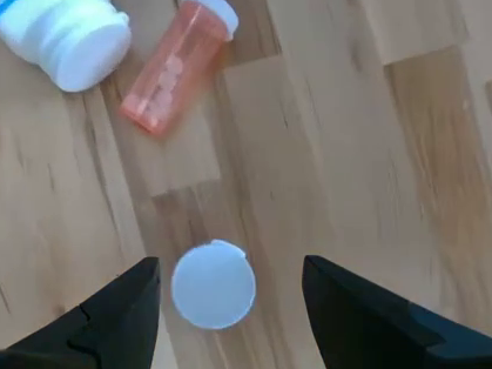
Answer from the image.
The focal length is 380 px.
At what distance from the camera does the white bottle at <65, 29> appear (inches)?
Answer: Depth: 5.7 inches.
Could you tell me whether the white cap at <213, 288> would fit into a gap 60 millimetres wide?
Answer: Yes.
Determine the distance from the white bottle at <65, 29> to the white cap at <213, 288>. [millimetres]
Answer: Somewhere around 112 millimetres.
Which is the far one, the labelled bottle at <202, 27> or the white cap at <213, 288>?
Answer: The labelled bottle lies farther out.
